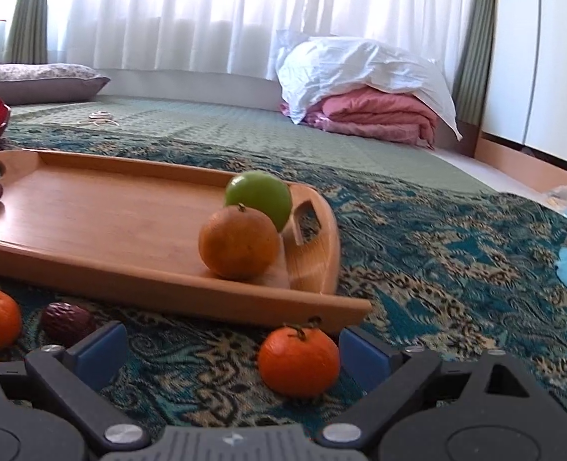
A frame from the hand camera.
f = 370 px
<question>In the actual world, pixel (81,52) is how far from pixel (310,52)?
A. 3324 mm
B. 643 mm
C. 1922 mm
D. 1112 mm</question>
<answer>D</answer>
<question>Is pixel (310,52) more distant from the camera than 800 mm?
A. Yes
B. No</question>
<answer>A</answer>
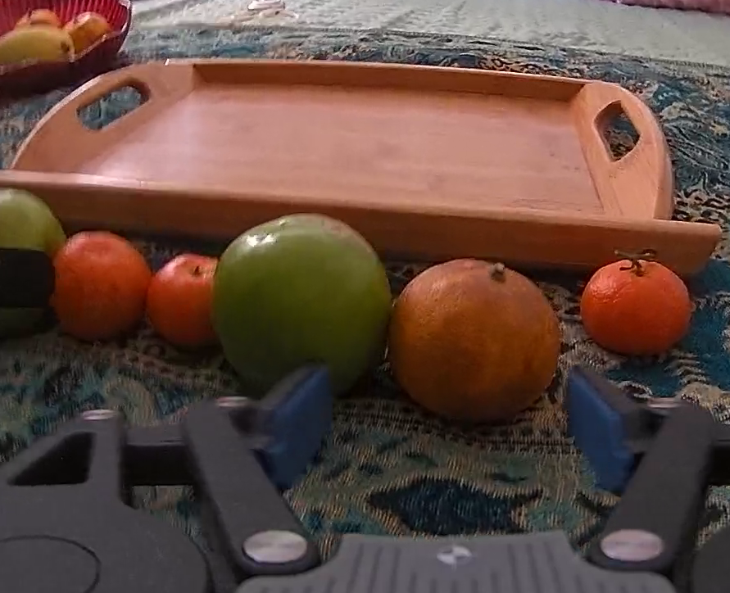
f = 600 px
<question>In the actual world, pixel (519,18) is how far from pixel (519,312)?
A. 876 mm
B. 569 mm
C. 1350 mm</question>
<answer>A</answer>
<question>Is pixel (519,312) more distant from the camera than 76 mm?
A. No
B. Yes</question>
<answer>B</answer>
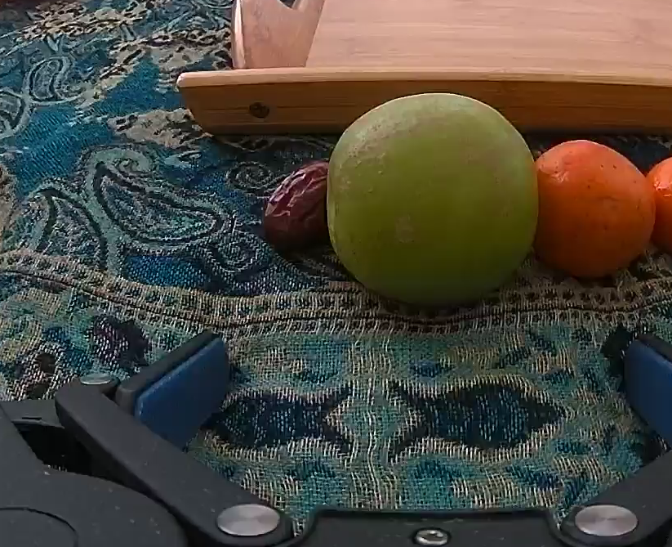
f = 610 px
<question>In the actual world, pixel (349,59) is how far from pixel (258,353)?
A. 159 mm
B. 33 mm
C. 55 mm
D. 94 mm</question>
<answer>A</answer>
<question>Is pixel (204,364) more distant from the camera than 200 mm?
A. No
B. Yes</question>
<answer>A</answer>
